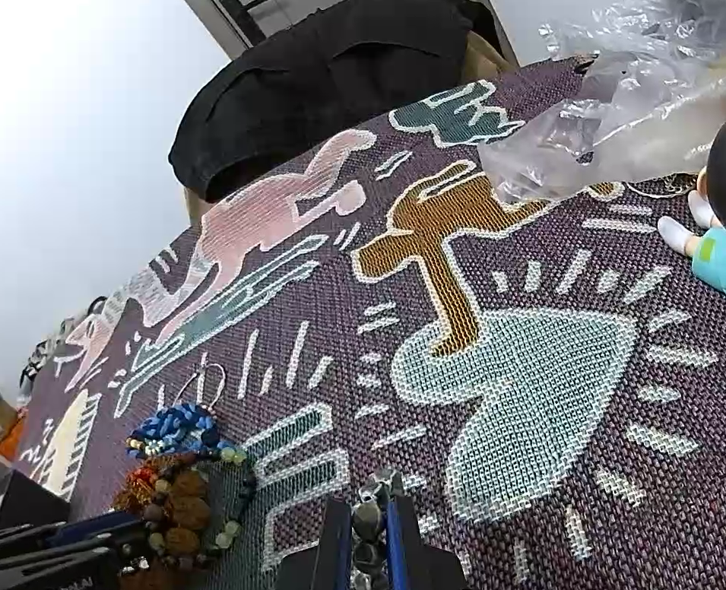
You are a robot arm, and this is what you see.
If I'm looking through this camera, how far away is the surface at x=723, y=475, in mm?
around 109 mm
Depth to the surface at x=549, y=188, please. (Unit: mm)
around 237 mm
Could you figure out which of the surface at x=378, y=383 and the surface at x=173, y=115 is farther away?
the surface at x=173, y=115
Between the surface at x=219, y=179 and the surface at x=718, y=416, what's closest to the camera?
the surface at x=718, y=416
